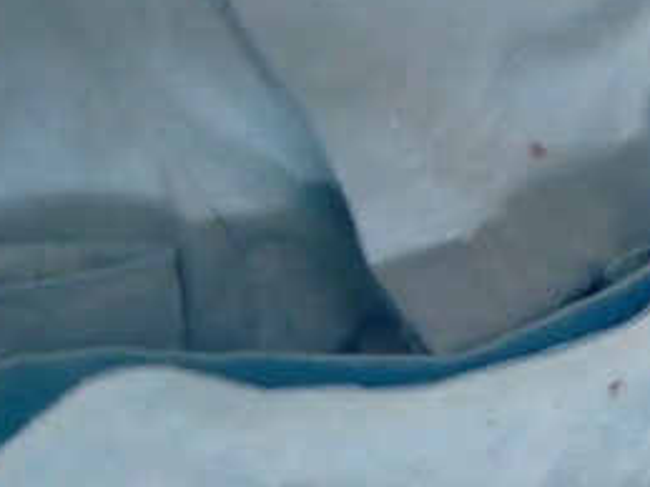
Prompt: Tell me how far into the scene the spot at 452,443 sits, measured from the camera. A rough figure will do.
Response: 19 centimetres

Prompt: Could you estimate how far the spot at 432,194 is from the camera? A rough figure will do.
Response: 19 centimetres

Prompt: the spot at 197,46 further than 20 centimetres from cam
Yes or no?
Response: No

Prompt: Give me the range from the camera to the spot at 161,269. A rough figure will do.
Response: 17 centimetres

